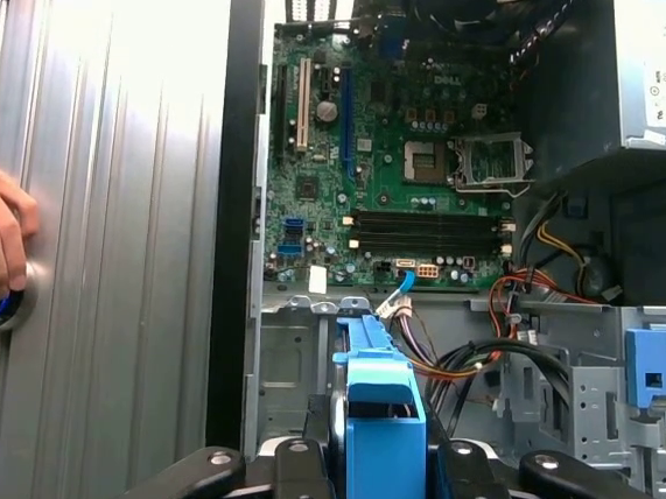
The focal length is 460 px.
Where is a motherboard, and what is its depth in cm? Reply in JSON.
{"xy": [400, 162], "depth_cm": 43.7}
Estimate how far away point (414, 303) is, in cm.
43.6
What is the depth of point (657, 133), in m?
0.31
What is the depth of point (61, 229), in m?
0.42
